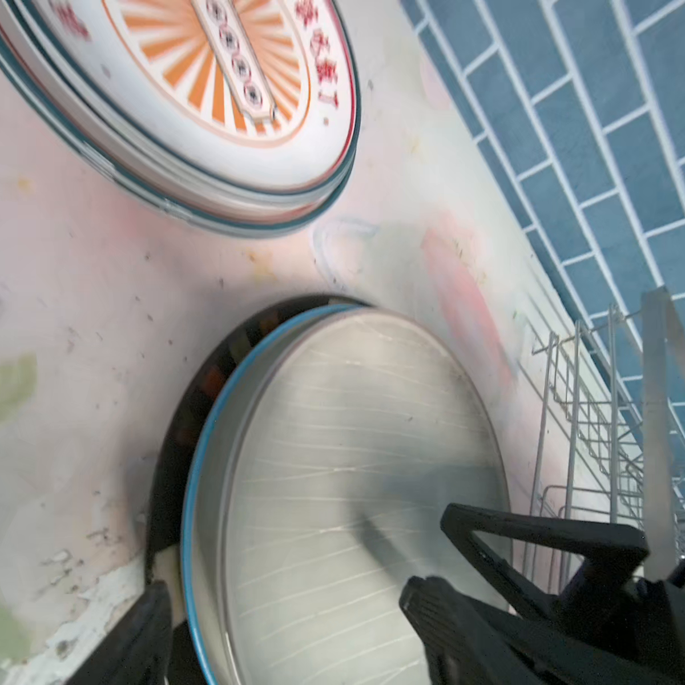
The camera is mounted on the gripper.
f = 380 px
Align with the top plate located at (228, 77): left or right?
left
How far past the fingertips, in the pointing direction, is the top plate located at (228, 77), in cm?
15.9 cm
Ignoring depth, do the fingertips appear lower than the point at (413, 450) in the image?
yes
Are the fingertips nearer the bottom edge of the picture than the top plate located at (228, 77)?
yes
